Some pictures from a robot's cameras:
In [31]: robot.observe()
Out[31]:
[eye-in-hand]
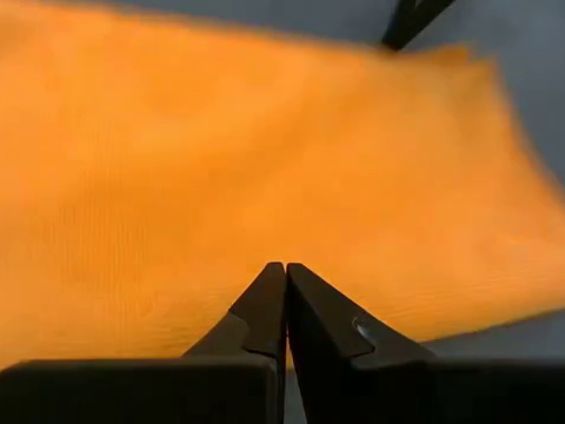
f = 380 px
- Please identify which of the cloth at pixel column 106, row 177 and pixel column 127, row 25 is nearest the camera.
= cloth at pixel column 106, row 177
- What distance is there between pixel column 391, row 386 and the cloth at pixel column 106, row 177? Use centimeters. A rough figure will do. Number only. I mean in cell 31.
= 13
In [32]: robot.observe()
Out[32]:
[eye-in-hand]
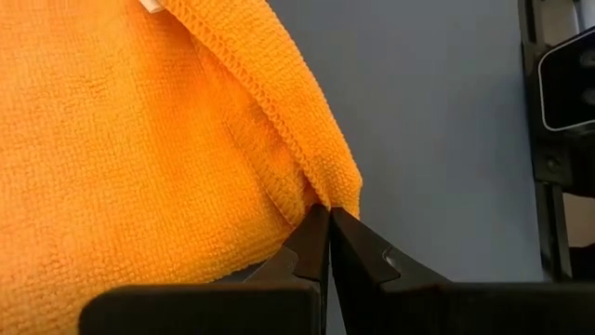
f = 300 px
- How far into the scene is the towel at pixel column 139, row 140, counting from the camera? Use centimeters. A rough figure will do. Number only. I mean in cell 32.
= 9
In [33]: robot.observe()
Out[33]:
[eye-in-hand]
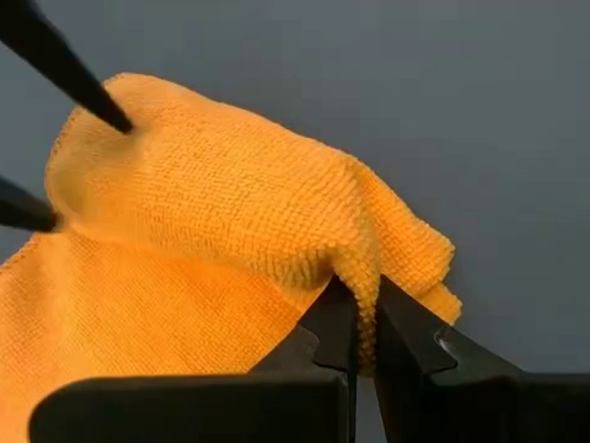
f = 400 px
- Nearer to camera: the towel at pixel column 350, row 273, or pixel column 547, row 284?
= towel at pixel column 350, row 273
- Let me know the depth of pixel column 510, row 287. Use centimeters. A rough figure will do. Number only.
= 13
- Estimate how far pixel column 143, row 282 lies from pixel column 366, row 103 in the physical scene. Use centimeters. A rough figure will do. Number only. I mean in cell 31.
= 16
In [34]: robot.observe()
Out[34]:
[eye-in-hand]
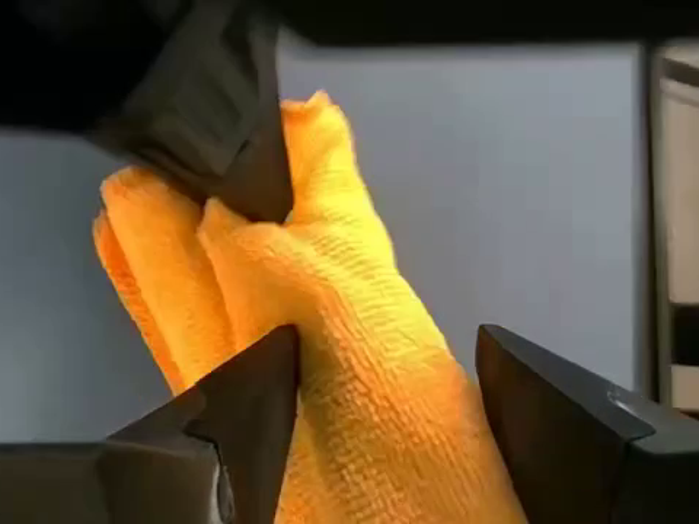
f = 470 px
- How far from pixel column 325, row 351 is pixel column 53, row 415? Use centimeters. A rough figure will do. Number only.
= 8
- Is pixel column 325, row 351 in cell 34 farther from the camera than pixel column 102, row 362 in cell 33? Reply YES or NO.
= NO
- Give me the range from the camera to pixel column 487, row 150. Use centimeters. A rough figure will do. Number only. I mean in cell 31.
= 25
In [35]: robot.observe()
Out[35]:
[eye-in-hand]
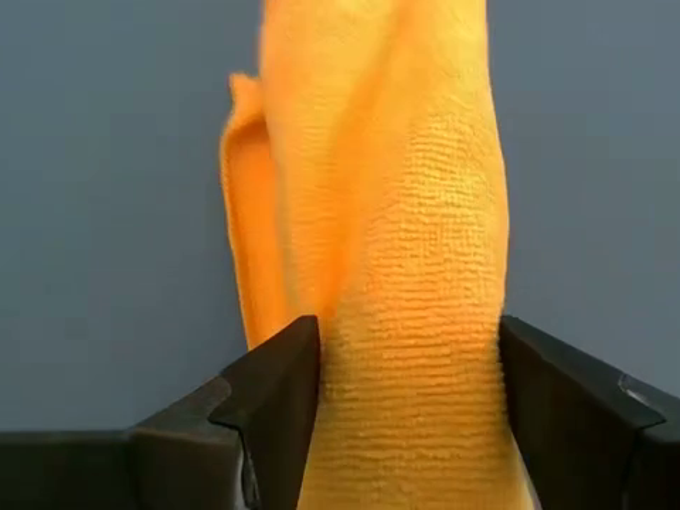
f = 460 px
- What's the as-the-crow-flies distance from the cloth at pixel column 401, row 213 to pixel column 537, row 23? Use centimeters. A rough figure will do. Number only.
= 15
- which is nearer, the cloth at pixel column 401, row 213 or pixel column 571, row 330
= cloth at pixel column 401, row 213
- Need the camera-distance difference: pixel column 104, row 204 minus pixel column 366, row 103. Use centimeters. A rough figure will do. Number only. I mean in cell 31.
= -8
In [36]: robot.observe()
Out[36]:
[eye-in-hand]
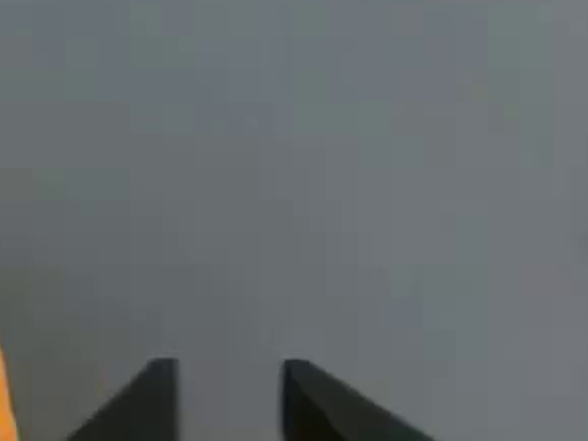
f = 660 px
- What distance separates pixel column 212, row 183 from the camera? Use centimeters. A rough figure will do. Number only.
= 16
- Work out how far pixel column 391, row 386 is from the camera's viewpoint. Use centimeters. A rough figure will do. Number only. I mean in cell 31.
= 4
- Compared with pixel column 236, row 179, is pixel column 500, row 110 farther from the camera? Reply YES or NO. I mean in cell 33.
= YES
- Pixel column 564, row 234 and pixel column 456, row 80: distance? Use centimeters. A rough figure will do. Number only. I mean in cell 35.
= 10
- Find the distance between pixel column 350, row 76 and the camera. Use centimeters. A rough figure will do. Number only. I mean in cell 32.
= 13
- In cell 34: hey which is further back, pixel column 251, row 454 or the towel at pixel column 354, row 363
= towel at pixel column 354, row 363
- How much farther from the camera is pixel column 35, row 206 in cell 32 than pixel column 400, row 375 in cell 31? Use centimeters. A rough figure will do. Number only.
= 4
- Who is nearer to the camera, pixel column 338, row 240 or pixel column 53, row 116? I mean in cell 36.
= pixel column 53, row 116
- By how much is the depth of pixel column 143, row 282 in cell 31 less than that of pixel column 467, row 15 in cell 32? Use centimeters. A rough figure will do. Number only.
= 3
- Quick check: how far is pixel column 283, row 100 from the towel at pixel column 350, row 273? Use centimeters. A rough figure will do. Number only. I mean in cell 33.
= 11
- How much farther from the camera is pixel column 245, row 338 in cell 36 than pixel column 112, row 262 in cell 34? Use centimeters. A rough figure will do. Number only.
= 4
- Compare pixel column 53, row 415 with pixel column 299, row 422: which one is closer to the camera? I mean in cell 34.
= pixel column 299, row 422
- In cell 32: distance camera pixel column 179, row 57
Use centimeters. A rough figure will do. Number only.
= 10
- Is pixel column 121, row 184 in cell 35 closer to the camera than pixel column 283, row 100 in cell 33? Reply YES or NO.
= YES
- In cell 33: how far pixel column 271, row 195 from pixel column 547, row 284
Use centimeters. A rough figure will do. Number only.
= 9
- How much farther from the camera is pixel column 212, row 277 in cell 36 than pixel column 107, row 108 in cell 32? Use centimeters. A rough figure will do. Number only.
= 7
